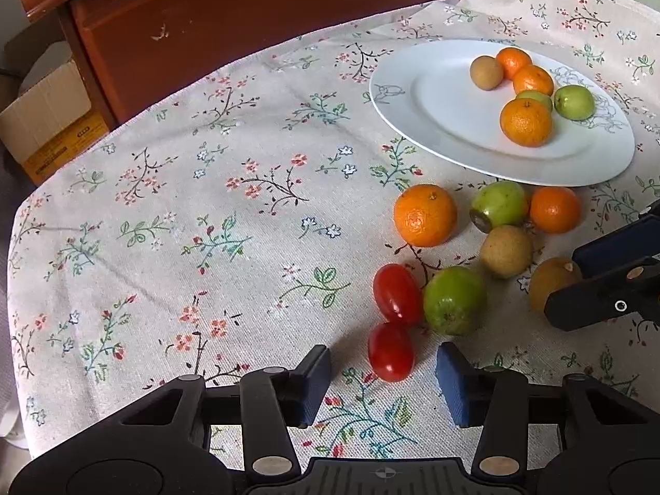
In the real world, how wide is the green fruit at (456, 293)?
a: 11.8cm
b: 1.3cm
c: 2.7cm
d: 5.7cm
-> c
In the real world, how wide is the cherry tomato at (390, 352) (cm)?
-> 1.8cm
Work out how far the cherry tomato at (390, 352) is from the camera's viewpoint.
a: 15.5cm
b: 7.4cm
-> a
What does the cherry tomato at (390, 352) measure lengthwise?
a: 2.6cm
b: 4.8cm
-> a
